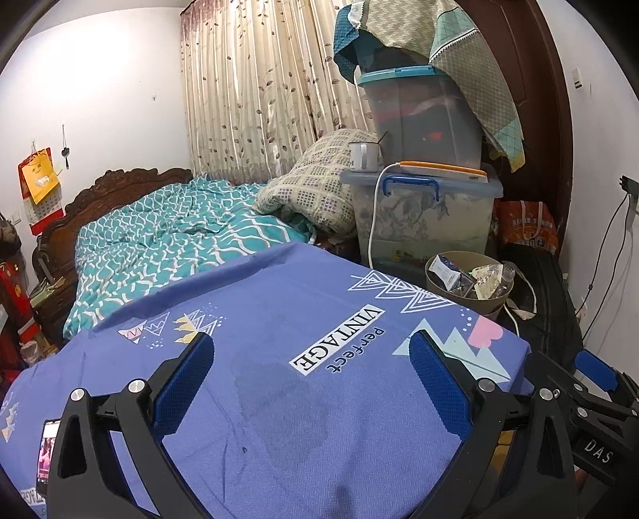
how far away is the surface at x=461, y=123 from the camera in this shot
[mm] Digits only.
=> 461
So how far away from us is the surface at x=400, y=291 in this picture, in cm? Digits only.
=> 41.9
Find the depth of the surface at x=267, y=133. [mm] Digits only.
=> 1528
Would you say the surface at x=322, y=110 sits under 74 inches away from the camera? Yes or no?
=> Yes.
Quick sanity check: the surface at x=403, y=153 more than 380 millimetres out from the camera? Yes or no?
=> Yes.
